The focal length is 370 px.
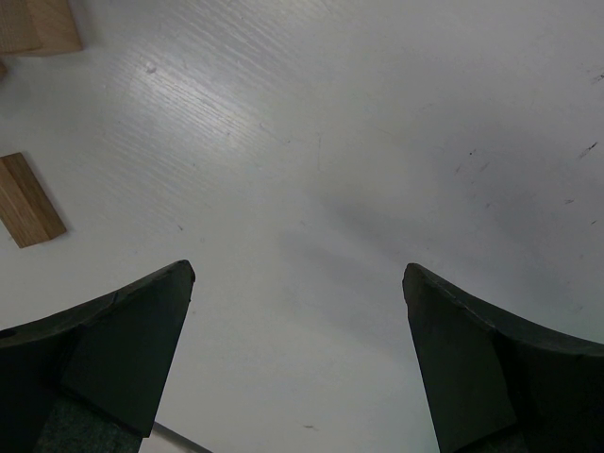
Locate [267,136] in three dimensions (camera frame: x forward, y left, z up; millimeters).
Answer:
(213, 24, 51)

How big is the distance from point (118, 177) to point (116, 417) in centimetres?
18.0

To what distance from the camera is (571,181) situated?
7.77 inches

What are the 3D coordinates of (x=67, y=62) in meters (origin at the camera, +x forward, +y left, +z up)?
(0.213, 0.140, 0.094)

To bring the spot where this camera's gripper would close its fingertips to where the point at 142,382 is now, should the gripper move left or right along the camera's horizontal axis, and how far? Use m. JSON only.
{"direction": "left", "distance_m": 0.044}

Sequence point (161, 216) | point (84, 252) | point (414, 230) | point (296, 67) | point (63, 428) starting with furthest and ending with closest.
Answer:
point (84, 252)
point (161, 216)
point (414, 230)
point (296, 67)
point (63, 428)

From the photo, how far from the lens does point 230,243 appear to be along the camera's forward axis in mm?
245

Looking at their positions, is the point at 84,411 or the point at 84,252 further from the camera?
the point at 84,252

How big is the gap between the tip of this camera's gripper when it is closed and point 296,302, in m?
0.11

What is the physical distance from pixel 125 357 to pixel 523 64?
207 mm

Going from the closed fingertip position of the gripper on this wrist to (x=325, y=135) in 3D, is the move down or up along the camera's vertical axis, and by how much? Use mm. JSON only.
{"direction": "up", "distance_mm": 68}

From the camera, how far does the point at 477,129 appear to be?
19.4cm

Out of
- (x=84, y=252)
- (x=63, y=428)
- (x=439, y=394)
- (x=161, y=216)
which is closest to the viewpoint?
(x=63, y=428)

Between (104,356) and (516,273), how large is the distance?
220 mm

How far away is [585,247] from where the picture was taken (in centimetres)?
21.0

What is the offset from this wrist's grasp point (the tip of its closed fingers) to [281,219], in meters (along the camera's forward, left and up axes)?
(0.083, 0.012, 0.022)

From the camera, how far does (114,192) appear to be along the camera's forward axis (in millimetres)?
242

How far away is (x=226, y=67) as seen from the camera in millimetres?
201

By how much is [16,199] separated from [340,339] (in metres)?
0.24

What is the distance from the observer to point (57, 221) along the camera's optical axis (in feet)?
0.84

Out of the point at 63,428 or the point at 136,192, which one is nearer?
the point at 63,428

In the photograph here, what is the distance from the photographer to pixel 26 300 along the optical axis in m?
0.29

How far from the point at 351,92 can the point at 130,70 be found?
0.13 m

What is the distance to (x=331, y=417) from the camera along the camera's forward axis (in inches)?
11.65

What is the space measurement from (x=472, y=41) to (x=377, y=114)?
0.184 feet

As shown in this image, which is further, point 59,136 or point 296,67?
point 59,136

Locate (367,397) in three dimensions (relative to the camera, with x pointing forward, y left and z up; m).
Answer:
(0.281, -0.044, -0.132)
